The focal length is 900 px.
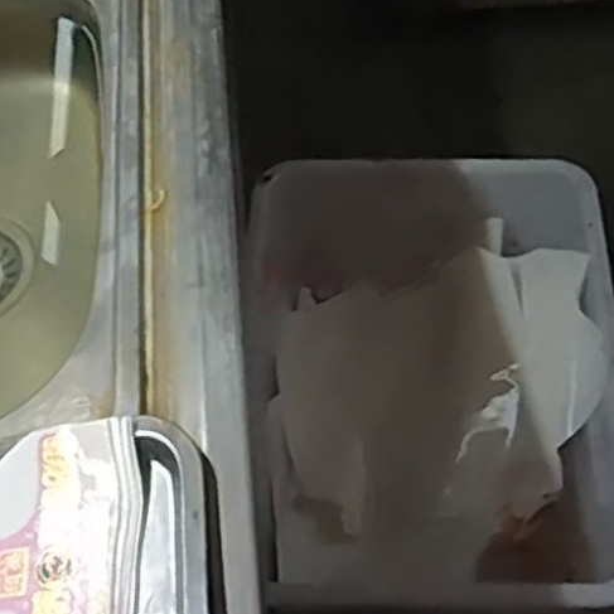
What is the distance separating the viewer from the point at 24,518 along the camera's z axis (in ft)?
1.555

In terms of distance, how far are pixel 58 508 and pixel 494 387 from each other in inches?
25.05

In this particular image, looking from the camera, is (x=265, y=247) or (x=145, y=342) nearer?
(x=145, y=342)

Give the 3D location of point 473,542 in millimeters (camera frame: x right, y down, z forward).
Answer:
(182, 258, 955)

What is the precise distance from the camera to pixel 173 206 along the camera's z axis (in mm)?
590

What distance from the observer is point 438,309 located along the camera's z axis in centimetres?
105.9

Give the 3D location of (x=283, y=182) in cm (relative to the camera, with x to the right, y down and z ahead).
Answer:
(-2.8, -15.5, 114.1)

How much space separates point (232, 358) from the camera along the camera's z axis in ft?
1.700

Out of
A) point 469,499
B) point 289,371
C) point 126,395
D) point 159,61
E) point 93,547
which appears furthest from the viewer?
point 289,371

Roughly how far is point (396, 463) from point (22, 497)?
0.609 m

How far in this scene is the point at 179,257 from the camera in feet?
1.855

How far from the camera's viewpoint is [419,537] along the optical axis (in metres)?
0.979

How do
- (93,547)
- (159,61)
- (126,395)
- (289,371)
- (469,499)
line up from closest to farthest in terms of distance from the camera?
(93,547) → (126,395) → (159,61) → (469,499) → (289,371)

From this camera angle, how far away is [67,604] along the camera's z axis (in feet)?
1.487

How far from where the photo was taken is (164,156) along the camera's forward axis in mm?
614

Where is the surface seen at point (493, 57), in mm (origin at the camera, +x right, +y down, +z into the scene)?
(348, -461, 1673)

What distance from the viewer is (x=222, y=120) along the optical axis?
0.625 m

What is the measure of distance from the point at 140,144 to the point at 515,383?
0.531 meters

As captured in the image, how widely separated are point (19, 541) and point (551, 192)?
0.820 meters

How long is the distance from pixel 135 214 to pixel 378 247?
2.052ft

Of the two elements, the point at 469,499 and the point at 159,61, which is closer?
the point at 159,61

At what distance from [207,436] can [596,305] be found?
662 millimetres
